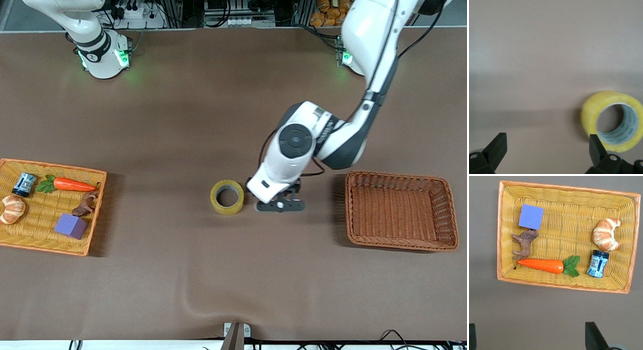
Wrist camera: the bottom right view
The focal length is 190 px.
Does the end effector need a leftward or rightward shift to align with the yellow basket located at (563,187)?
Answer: I'd say right.
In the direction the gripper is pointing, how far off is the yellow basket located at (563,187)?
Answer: Roughly 362 millimetres ahead of the tips.
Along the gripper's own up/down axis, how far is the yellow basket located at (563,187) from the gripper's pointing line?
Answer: I'd say 207 millimetres up.
